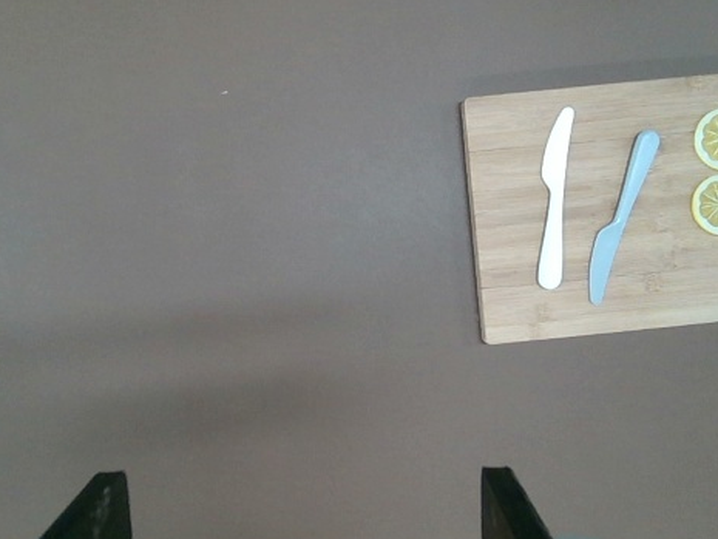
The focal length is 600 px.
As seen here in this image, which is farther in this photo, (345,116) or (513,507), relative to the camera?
(345,116)

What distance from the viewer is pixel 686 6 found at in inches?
22.72

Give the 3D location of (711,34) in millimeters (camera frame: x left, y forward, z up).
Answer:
(-341, 579, 228)

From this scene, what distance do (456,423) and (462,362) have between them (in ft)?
0.20

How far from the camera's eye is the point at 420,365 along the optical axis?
23.22 inches

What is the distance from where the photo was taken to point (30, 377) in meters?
0.58

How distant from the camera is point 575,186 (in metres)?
0.57

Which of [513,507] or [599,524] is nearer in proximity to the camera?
[513,507]

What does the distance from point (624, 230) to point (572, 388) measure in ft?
0.53

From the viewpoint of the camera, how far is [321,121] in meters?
0.58

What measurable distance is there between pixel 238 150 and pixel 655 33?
420 mm

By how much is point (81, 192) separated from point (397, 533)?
0.46 meters

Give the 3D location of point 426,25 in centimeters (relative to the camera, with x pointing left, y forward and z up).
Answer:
(-6.5, 57.3, 23.5)

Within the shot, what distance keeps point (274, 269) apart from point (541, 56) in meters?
0.33

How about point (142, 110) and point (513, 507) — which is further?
point (142, 110)

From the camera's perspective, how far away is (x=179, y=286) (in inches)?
22.87

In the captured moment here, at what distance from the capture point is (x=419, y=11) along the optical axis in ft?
1.88

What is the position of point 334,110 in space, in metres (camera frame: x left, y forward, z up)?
(0.024, 0.575, 0.154)

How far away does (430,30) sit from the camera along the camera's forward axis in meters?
0.57

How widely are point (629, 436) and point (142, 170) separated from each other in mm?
546

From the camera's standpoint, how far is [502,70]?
577 millimetres
